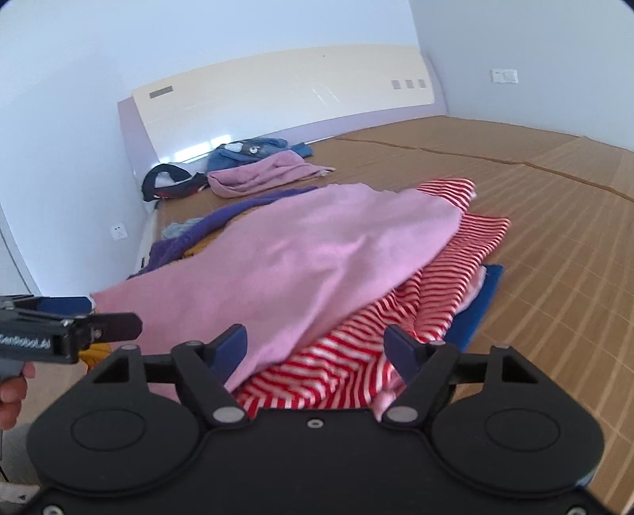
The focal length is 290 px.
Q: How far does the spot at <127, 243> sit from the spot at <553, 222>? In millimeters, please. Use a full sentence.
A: The Euclidean distance from the spot at <553, 222> to the spot at <127, 243> measures 1591 millimeters.
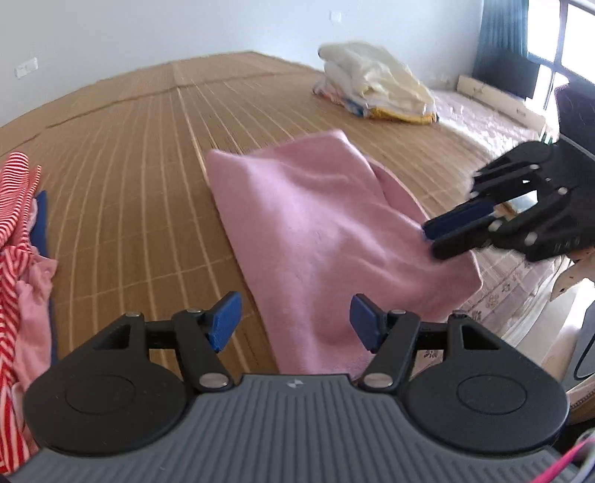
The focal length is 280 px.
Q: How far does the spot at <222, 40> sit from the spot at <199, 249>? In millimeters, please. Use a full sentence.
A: The Euclidean distance from the spot at <199, 249> to the spot at <222, 40> measures 1680 millimeters.
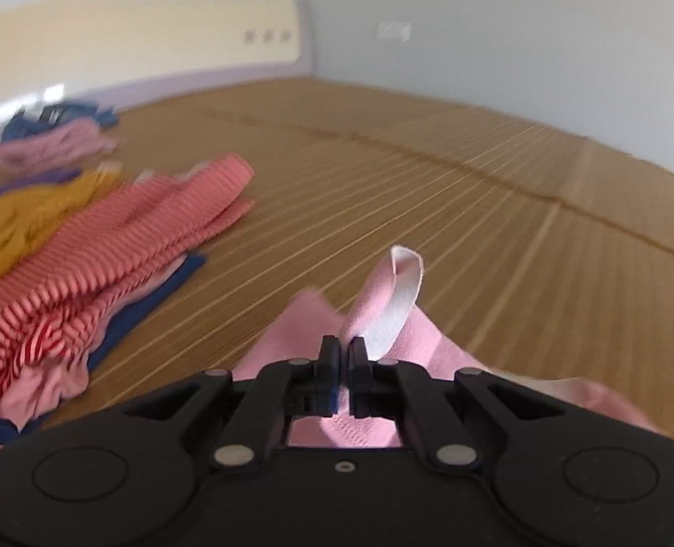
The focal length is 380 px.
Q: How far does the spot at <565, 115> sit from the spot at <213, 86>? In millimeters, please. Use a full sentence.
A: The Euclidean distance from the spot at <213, 86> to the spot at <565, 115> measures 1484 millimeters.
